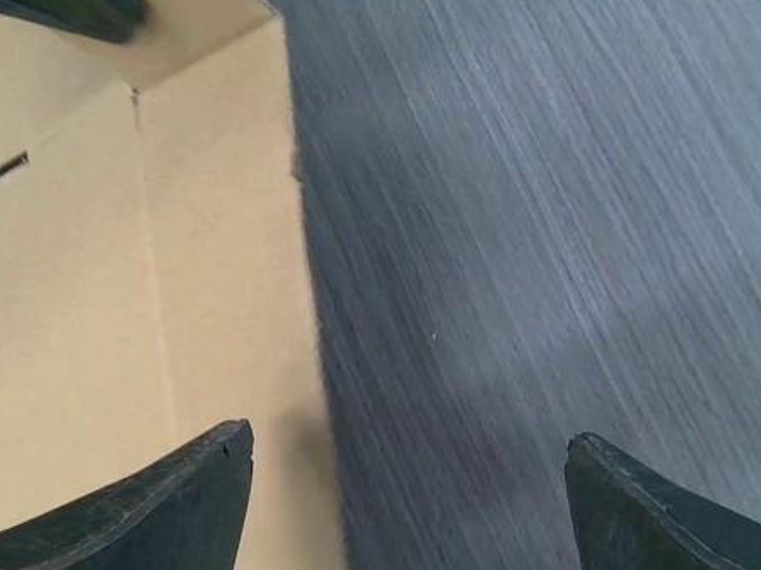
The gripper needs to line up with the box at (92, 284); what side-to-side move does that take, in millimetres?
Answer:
95 millimetres left
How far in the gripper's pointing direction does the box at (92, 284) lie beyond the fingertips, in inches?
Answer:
2.4 inches
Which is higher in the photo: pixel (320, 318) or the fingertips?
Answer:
pixel (320, 318)
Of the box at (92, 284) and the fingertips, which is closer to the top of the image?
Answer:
the box at (92, 284)
